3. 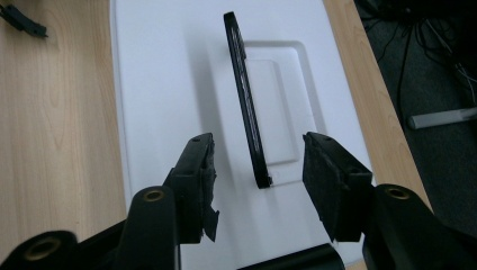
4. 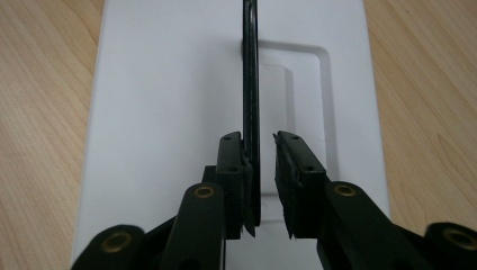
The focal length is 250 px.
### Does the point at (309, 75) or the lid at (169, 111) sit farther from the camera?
point at (309, 75)

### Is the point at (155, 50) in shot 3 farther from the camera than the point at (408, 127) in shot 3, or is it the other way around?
point at (408, 127) in shot 3

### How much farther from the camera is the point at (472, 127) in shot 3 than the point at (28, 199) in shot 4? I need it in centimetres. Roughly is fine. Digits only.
120

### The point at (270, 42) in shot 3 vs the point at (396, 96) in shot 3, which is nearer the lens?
point at (270, 42) in shot 3

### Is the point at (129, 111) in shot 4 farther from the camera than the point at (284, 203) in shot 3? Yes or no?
no

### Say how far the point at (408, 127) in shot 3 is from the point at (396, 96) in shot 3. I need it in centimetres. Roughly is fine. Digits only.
17

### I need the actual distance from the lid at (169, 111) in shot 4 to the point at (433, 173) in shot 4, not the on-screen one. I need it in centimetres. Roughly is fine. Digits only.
20

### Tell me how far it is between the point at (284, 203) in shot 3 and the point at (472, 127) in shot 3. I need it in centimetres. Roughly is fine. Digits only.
173

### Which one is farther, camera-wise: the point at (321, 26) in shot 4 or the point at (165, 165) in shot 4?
point at (321, 26) in shot 4

